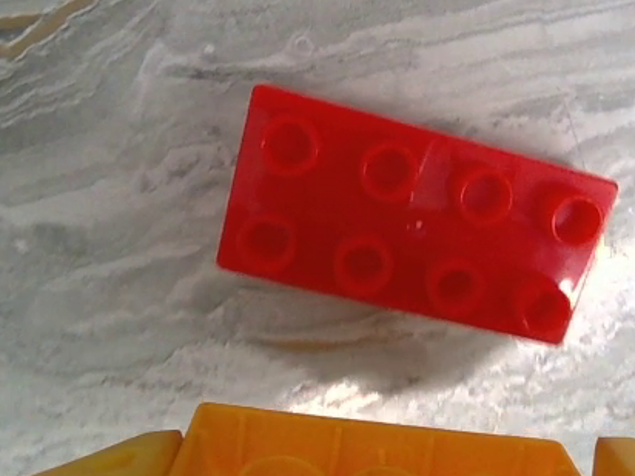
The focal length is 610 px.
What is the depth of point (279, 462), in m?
0.08
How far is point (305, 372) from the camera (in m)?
0.13
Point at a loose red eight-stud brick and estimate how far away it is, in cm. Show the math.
Position in the image: (413, 213)
Endpoints: (235, 174), (586, 270)
Span in the image = √((586 − 235)² + (270 − 174)²) = 364 px
Real span ≈ 6.2 cm
Depth = focal length × real span / span in the image = 610 × 6.2 / 364 = 10.4 cm
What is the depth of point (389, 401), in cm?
13.1
